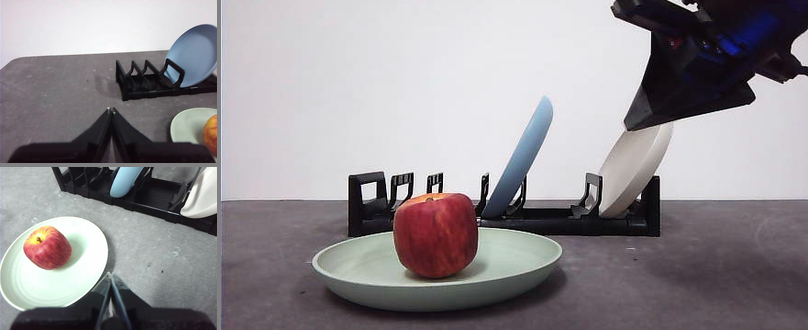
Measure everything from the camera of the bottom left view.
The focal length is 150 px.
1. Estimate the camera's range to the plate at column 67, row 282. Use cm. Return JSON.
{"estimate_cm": 26.7}
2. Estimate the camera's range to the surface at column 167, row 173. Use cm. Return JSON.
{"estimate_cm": 43.1}
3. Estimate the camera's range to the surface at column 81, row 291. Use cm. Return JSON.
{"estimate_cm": 24.8}
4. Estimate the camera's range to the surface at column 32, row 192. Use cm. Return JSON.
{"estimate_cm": 44.0}
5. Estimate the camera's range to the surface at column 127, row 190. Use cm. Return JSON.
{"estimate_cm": 31.3}
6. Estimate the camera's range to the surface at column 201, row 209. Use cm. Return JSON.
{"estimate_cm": 24.5}
